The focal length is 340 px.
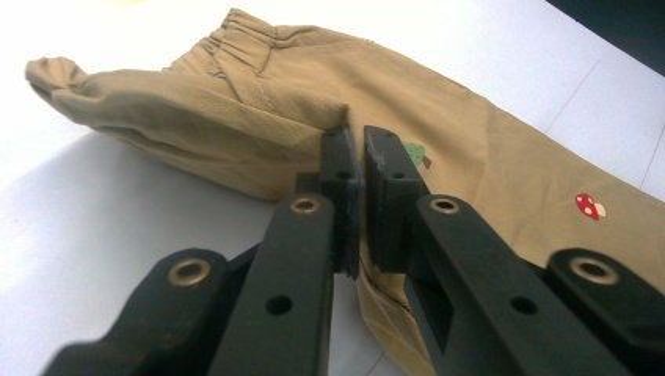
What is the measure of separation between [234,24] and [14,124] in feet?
0.497

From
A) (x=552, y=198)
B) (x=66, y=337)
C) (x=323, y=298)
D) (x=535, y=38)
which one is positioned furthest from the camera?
(x=535, y=38)

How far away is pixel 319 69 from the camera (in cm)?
26.4

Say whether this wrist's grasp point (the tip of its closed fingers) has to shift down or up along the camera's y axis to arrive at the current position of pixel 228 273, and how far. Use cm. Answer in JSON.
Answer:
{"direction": "down", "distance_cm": 2.1}

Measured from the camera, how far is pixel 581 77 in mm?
372

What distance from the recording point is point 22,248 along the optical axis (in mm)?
162

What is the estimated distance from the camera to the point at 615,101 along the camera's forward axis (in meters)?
0.365

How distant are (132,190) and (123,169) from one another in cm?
1.5

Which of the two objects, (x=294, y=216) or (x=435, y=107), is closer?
(x=294, y=216)

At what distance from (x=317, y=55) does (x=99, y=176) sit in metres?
0.175

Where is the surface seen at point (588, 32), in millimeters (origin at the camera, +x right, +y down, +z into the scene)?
(332, -203, 438)

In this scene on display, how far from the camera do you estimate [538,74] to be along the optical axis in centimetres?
35.4

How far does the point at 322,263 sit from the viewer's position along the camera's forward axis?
6.3cm

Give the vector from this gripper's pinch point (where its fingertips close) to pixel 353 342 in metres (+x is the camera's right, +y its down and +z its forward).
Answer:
(0.006, 0.086, 0.071)

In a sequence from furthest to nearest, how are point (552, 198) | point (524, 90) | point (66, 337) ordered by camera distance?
point (524, 90) > point (552, 198) > point (66, 337)

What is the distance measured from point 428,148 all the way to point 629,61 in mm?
363

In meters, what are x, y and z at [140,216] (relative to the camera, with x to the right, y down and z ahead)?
(-0.104, 0.016, 0.184)

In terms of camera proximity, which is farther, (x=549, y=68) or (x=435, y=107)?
(x=549, y=68)

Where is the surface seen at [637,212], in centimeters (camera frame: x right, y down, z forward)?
(25.3, 2.0, 28.0)

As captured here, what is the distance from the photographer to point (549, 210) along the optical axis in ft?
0.840

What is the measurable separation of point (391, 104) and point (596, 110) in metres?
0.244

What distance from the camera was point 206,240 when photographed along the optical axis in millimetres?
186

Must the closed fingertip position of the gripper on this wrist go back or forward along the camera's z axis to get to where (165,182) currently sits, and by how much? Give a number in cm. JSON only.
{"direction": "forward", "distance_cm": 8.9}

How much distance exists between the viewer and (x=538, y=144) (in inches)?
11.51

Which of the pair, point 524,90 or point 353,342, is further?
point 524,90

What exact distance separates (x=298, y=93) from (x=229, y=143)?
0.039 metres

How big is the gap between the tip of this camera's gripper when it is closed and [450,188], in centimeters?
15.2
